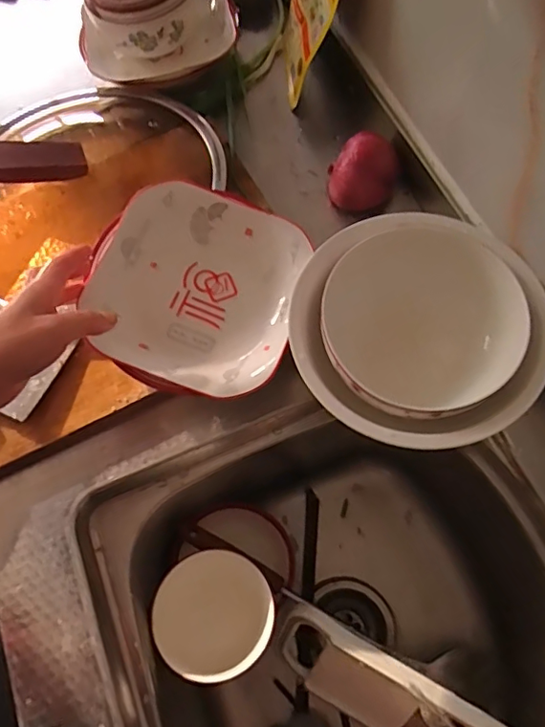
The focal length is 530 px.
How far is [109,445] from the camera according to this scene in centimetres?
52.7

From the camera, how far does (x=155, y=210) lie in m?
0.523

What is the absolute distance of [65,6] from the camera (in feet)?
2.659

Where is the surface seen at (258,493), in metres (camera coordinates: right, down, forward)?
(-0.017, 0.159, 0.651)

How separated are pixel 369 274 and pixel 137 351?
231mm

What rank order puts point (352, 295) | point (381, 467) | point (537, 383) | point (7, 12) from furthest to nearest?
point (7, 12) > point (381, 467) > point (352, 295) > point (537, 383)

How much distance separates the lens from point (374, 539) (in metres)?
0.664

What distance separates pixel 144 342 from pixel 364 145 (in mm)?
316

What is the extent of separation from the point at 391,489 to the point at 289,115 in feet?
1.613

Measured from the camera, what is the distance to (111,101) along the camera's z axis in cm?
67.0

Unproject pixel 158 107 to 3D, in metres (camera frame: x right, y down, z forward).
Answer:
(-0.146, -0.327, 0.679)

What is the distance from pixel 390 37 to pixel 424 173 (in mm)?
142

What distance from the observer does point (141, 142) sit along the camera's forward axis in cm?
65.8

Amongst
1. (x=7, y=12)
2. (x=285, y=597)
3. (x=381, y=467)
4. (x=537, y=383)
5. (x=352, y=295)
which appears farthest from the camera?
(x=7, y=12)

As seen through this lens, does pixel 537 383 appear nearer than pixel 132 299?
Yes

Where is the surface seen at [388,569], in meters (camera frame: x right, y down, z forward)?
(0.143, 0.254, 0.653)

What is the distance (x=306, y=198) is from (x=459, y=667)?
53.6 cm

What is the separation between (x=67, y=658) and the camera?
0.457 meters

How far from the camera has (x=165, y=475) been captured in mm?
527

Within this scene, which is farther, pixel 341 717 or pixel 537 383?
pixel 341 717

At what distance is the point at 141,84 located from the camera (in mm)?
660

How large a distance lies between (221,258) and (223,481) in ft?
0.844

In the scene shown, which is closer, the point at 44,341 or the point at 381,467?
the point at 44,341
